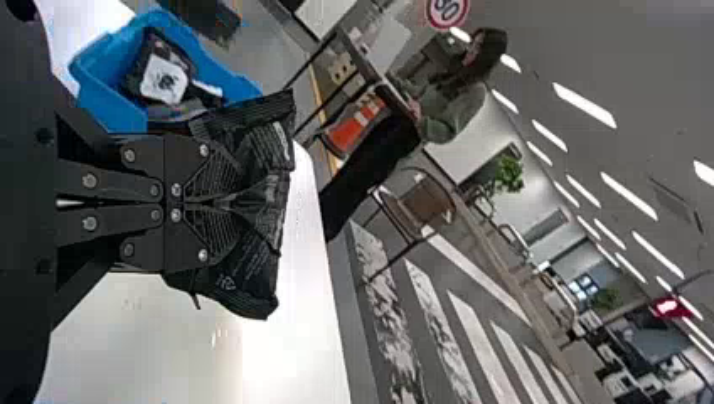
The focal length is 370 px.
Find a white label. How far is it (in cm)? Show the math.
Location: (164, 83)
Endpoints: (157, 99), (171, 64)
Size in the image = sqrt((171 - 157)^2 + (99 - 64)^2) = 38 px
Physical size: about 5.0 cm
Distance from the camera = focal length * physical size / size in the image = 370 * 5.0 / 38 = 48.7 cm
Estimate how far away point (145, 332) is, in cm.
30.3
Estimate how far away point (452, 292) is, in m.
3.613
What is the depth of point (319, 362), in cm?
44.0
